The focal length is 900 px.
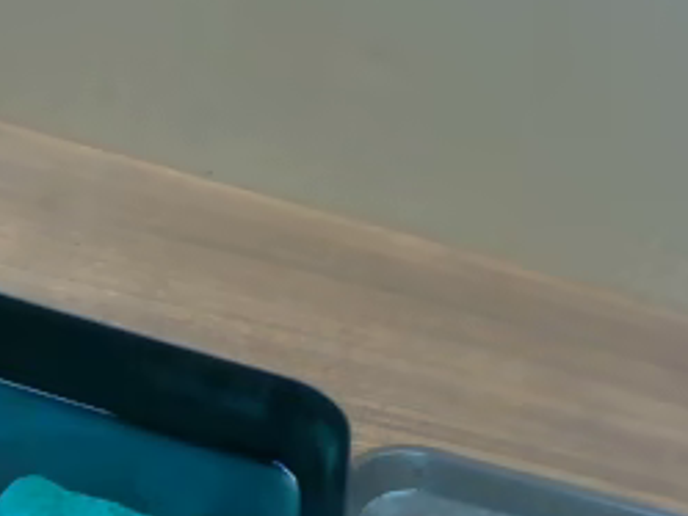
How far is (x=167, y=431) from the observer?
0.37m

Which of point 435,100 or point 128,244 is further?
point 435,100

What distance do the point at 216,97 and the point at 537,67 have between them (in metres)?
0.20

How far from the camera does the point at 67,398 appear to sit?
361mm

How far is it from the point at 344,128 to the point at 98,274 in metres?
0.20

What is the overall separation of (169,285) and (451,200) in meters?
0.23

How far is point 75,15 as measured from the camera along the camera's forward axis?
1.812ft

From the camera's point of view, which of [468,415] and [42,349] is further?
[468,415]

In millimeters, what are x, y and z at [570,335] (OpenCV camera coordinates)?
(139, 49, 574)

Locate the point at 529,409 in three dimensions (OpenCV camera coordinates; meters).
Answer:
(0.095, 0.080, 0.480)

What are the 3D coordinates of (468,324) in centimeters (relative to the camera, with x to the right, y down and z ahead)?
(7.2, 4.0, 54.3)

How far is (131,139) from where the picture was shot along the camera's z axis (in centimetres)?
59.2

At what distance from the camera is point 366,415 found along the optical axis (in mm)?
430

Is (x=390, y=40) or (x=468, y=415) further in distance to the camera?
(x=390, y=40)

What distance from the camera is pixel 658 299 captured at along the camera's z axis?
66.1 centimetres

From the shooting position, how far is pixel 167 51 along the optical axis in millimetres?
565

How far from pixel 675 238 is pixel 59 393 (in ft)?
1.47

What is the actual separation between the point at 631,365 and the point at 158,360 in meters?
0.32

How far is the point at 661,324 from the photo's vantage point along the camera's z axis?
63.1 cm

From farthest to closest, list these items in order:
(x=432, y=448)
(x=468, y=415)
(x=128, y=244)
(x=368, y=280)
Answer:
1. (x=368, y=280)
2. (x=128, y=244)
3. (x=468, y=415)
4. (x=432, y=448)

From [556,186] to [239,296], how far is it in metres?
0.25

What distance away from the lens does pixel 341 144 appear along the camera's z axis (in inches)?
23.56

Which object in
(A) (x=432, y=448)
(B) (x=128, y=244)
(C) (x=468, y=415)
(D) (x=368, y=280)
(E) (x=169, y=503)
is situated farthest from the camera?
(D) (x=368, y=280)
